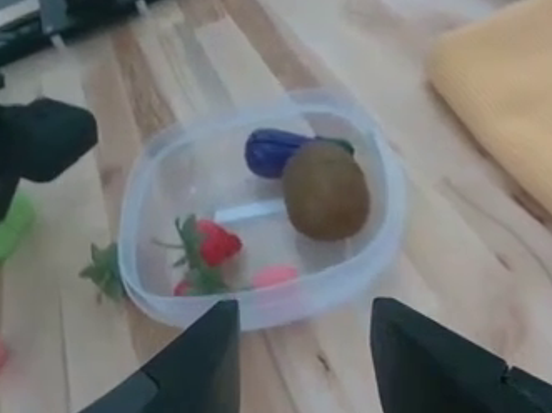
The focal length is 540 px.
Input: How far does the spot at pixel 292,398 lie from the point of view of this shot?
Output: approximately 28.5 cm
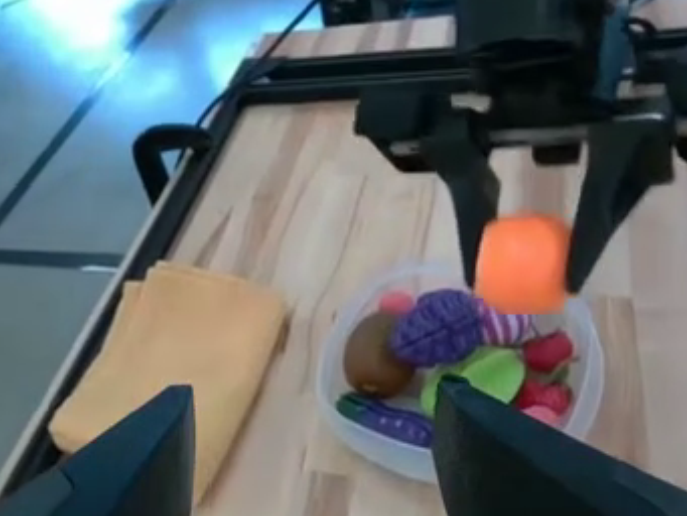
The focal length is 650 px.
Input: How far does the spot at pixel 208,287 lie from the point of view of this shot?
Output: approximately 53.0 cm
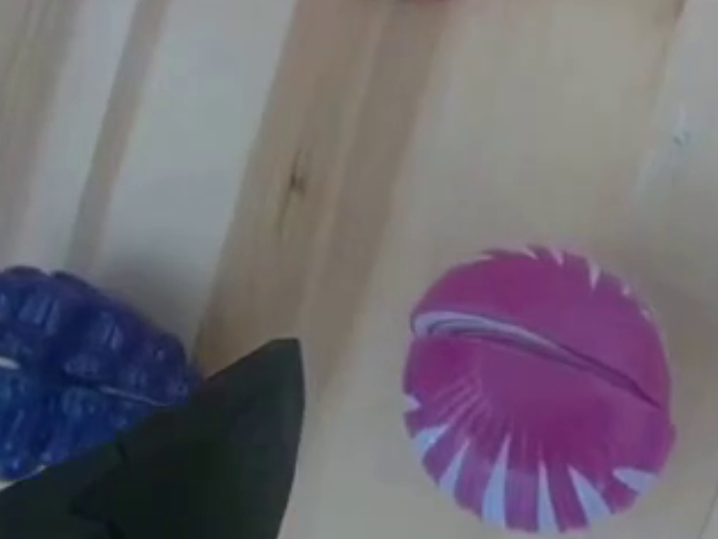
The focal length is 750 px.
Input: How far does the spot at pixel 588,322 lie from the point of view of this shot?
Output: approximately 13.4 cm
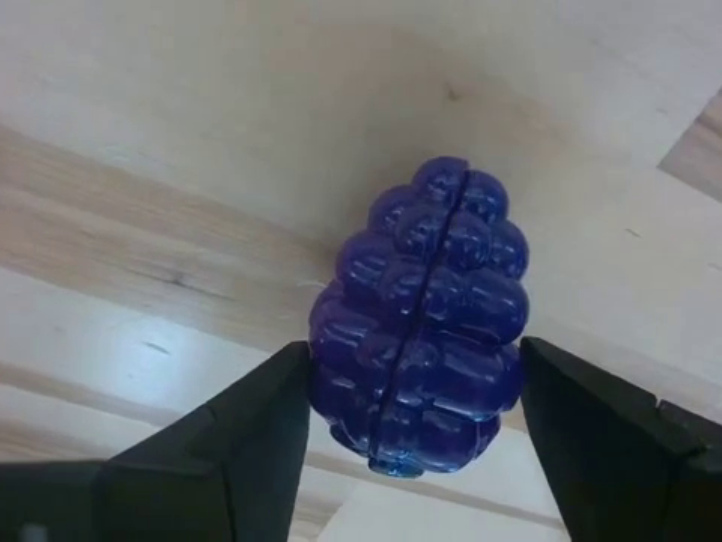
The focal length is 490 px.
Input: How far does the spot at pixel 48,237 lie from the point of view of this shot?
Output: approximately 11.9 cm
